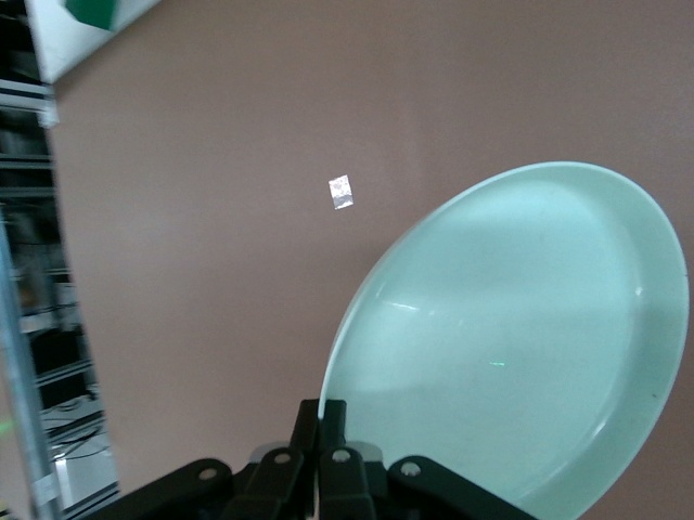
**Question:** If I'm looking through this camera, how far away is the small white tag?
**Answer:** 41.7 centimeters.

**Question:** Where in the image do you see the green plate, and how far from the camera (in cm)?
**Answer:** (510, 337), 17.5 centimeters

